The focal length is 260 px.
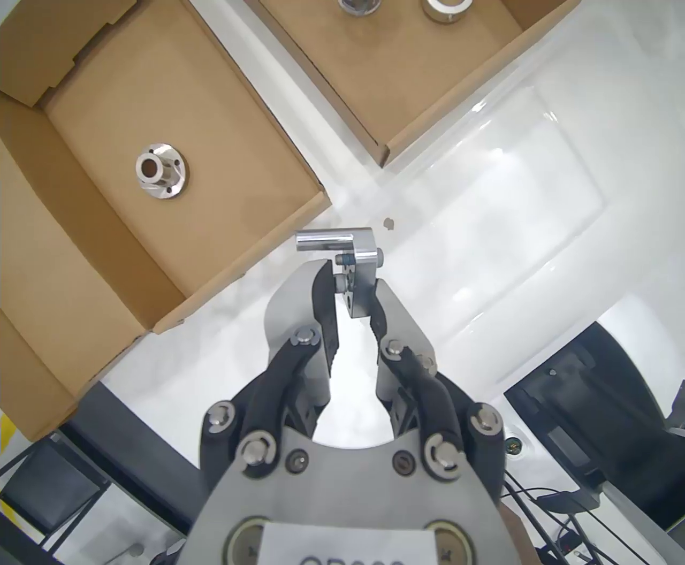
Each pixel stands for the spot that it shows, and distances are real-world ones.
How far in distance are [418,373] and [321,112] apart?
27.1cm

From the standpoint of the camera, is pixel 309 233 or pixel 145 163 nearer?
pixel 309 233

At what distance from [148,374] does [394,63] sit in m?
0.46

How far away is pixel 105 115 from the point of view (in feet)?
0.81

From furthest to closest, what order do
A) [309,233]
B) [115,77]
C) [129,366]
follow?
[129,366] → [115,77] → [309,233]

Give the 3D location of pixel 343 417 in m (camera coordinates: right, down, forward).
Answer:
(0.008, 0.179, 0.343)

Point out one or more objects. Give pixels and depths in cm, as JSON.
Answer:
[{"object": "bench", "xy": [202, 354], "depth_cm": 31.1}, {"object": "metal bracket", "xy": [355, 252], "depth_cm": 12.0}, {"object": "flanged hub", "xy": [159, 170], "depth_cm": 24.3}]

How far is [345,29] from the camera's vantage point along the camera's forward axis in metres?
0.24

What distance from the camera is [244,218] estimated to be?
0.27 meters

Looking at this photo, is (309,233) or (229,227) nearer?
(309,233)

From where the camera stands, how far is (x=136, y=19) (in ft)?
0.74

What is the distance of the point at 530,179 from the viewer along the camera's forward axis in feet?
0.88

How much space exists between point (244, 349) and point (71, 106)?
0.33 metres

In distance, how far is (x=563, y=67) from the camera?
241mm

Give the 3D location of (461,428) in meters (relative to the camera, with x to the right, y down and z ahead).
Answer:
(0.036, 0.041, 0.072)

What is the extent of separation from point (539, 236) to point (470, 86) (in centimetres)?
18.2

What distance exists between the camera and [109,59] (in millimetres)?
233

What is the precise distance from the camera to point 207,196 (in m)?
0.27
